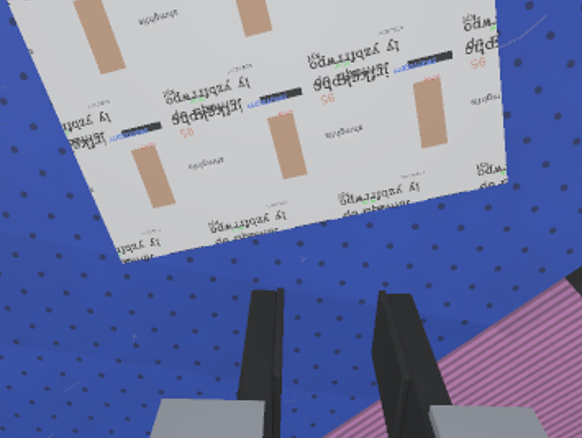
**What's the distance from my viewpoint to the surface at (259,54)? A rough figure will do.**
It's about 23 centimeters away.

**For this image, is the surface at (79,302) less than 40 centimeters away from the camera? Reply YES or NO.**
YES

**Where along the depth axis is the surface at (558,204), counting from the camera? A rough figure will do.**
Depth: 26 centimeters.

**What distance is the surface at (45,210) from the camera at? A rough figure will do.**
The surface at (45,210) sits about 27 centimeters away.

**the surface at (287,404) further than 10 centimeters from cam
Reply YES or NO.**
YES

